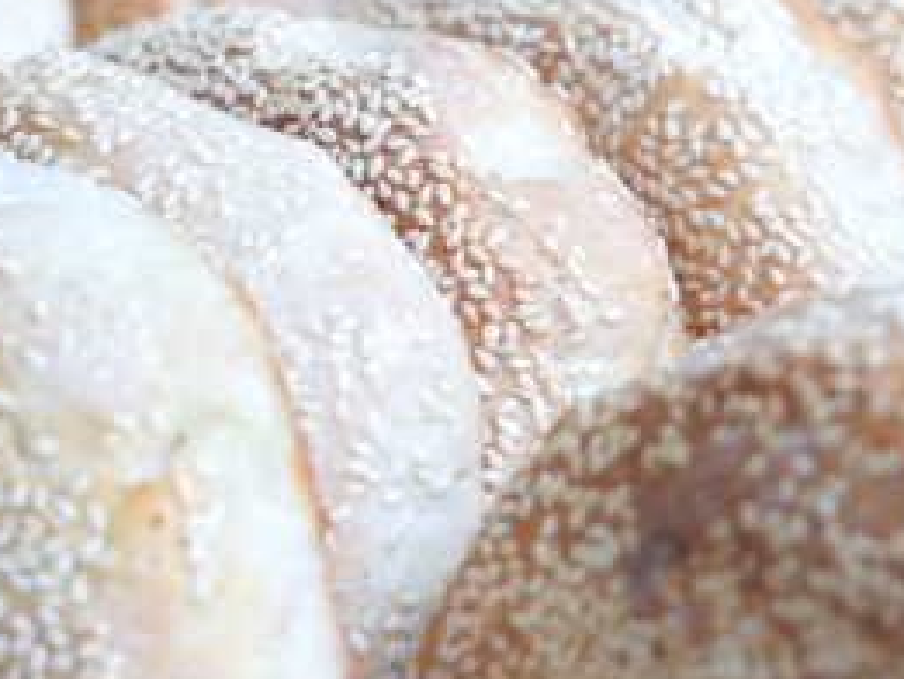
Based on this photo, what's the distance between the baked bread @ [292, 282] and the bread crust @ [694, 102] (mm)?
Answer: The distance is about 85 millimeters.
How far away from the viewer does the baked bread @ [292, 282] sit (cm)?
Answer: Depth: 47.1 centimeters.
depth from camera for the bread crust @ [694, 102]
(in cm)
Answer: 53.0 centimeters, roughly.
